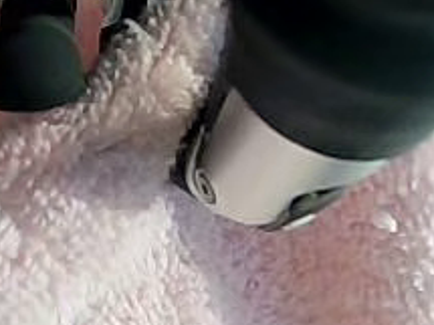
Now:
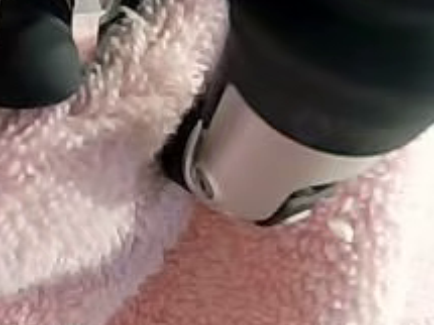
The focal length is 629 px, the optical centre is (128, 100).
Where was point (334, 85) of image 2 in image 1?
on the gripper
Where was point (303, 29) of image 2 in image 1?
on the gripper
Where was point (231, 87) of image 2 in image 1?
on the gripper
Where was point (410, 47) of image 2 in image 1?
on the gripper
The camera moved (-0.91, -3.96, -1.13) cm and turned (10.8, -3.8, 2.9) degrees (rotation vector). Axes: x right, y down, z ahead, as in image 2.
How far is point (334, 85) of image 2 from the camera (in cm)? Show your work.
Same point in image 1: it moves with the camera, so can't triangulate
Estimated depth ≈ 7.8 cm
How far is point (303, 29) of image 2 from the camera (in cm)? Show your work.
Same point in image 1: it moves with the camera, so can't triangulate
Estimated depth ≈ 7.2 cm
